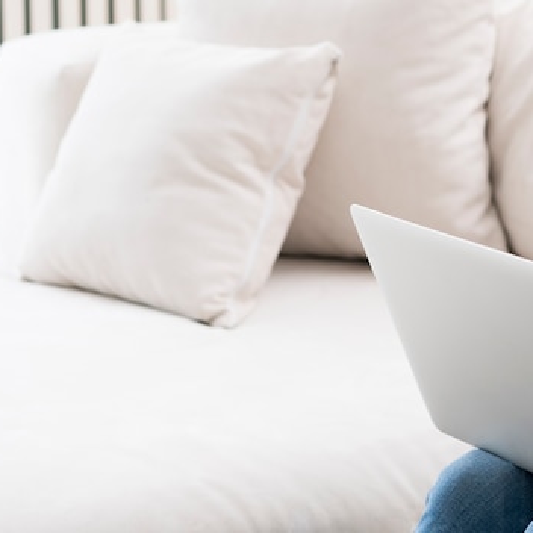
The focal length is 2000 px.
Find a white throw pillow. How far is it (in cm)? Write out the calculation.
Location: (180, 174)
Opposite edges: (71, 283), (320, 44)
Span in pixels = √((320 - 71)² + (283 - 44)²) = 345 px
Actual span ≈ 50.0 cm
Depth = focal length × actual span / span in pixels = 2000 × 50.0 / 345 = 289.9 cm
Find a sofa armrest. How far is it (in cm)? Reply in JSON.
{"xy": [37, 117], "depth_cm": 324.5}
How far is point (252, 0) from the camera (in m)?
3.081
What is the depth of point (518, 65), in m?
3.003
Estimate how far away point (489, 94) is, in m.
3.055
